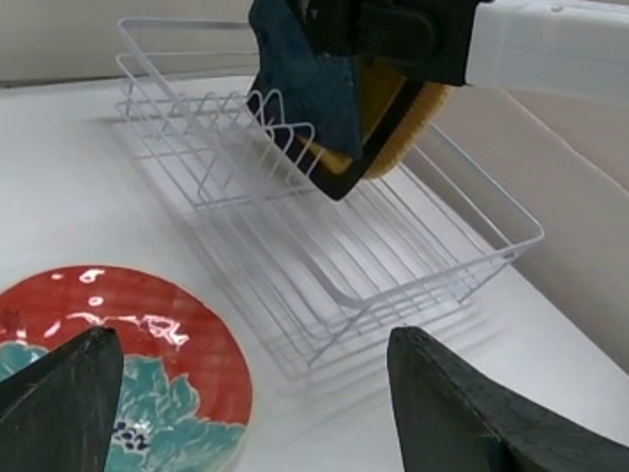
camera-to-spot at (497, 395) distance	101 millimetres.
camera range to the spot at (394, 119)	722 millimetres.
the spot at (36, 287) compared to the spot at (433, 352), nearer	The spot at (433, 352).
real distance the spot at (394, 119) to the spot at (36, 287)	391 millimetres.
the spot at (149, 202) to the spot at (152, 432) straight line	267 millimetres.
the spot at (433, 352) to the spot at (73, 87) dist	743 millimetres.
